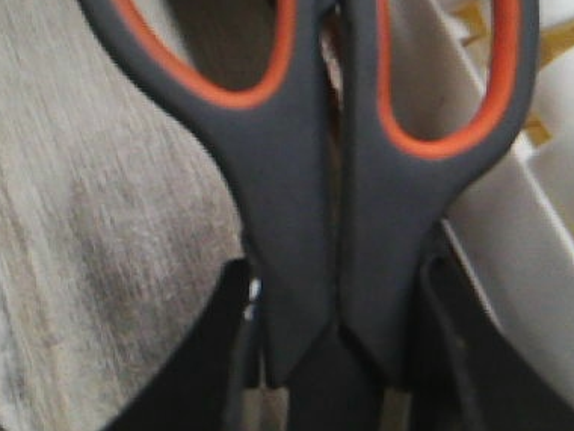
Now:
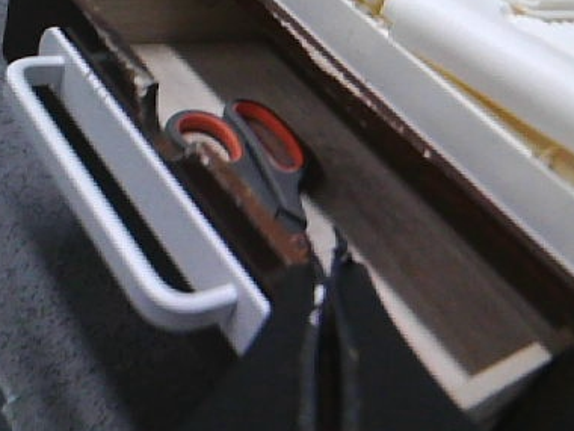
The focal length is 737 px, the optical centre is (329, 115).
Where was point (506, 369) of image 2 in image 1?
out of view
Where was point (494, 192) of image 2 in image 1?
out of view
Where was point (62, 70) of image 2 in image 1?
out of view
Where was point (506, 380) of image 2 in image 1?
out of view
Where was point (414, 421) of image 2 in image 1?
on the gripper
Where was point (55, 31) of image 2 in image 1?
out of view
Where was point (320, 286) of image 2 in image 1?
on the gripper
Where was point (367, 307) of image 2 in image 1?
on the gripper
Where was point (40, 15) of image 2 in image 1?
out of view
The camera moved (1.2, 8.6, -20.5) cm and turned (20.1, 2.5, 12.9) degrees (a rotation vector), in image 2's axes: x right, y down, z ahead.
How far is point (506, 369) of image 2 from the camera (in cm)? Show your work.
Match in image 1: out of view, so can't triangulate
Depth ≈ 27.4 cm
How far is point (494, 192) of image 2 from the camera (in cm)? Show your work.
Match in image 1: out of view, so can't triangulate
Depth ≈ 30.7 cm
